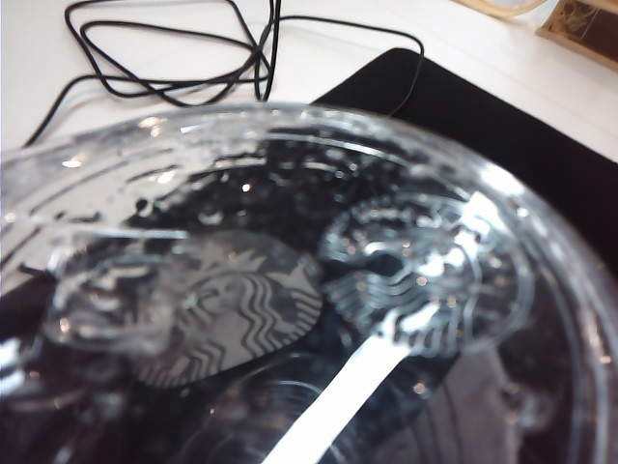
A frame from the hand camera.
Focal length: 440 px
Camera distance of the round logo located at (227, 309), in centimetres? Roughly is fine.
It's 18 cm away.
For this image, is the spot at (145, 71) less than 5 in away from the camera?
No.
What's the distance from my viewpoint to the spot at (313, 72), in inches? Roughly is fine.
I'd estimate 12 in.
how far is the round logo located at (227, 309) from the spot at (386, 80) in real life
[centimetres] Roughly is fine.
approx 21 cm
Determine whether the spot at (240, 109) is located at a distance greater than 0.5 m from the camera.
No.
